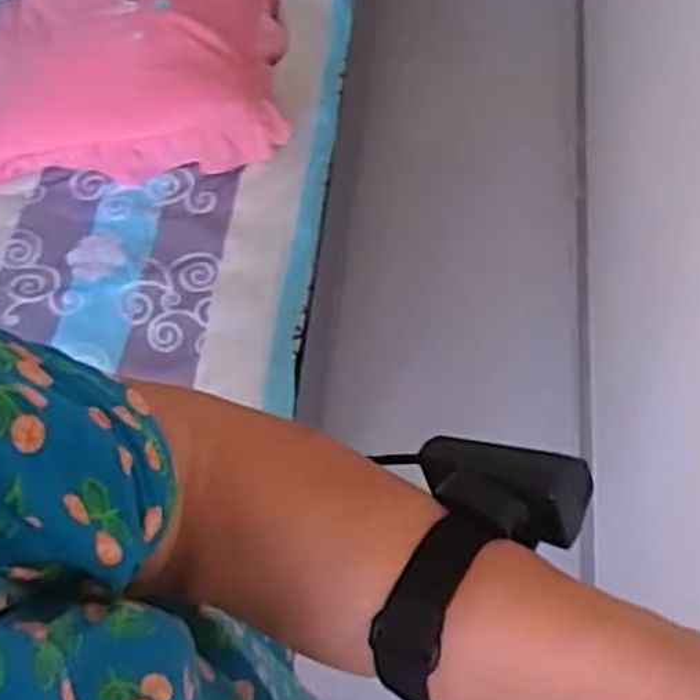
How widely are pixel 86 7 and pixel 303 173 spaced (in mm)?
359

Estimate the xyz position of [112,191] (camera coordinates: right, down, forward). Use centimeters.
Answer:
(-29.2, -19.8, 110.0)

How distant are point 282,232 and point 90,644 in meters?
0.807

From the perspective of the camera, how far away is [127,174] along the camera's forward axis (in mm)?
1091

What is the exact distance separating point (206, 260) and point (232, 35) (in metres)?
0.315

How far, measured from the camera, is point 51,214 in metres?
1.112

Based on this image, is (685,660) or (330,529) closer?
(685,660)

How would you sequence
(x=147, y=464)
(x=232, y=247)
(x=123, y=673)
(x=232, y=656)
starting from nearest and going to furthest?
(x=123, y=673), (x=147, y=464), (x=232, y=656), (x=232, y=247)

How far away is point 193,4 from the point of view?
1.123 metres

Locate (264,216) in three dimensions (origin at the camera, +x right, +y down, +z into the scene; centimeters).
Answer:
(-10.3, -16.3, 105.9)

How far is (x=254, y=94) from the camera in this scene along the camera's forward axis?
104.8 centimetres

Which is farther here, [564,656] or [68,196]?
[68,196]

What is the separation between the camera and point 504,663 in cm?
31.2

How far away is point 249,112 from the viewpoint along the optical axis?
104.3 centimetres

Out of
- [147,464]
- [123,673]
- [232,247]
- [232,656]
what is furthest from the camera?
[232,247]

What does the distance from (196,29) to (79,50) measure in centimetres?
15.2

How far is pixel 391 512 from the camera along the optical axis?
0.339 m

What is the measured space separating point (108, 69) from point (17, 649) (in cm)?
95.9

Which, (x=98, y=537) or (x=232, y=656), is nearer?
(x=98, y=537)

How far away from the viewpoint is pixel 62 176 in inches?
43.47

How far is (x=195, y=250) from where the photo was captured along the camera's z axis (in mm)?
1053

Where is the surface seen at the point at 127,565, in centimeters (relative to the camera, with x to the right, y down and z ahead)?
(-7.0, 6.8, 29.7)

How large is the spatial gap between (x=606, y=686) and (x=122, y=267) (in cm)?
87.4
